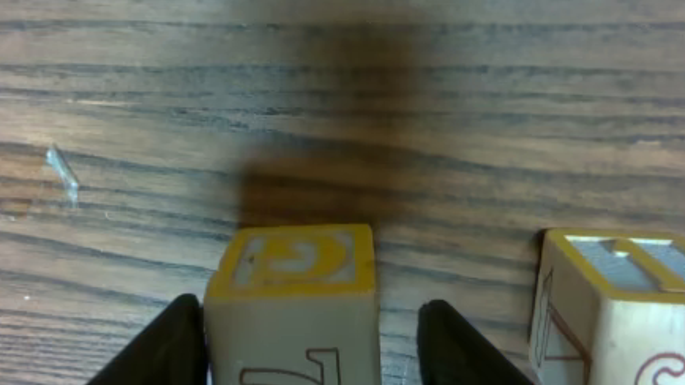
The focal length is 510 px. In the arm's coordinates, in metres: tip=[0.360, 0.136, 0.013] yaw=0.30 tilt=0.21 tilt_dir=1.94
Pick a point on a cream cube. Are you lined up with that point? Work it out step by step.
Cream cube: pixel (657, 335)
Going straight down, the gripper lands at: (323, 324)
Error right in the image ≈ 0.054 m
Error up in the image ≈ 0.005 m, ignoring height (the point only appears below the landing spot because of the viewpoint)
Image right, in the arm's axes = (cos(yaw), sin(yaw)) = (cos(0.30), sin(0.30)) = (0.955, 0.296)
Image up, in the arm's axes = (-sin(yaw), cos(yaw)) = (-0.296, 0.955)
Move = error right × image right + error up × image up = 0.054 × (0.955, 0.296) + 0.005 × (-0.296, 0.955) = (0.050, 0.021) m
New position = tip + move = (0.360, 0.136) + (0.050, 0.021) = (0.410, 0.157) m
Length of the move = √(0.050² + 0.021²) = 0.054 m
Lined up (within 0.02 m)? 0.054 ≥ 0.02, so no
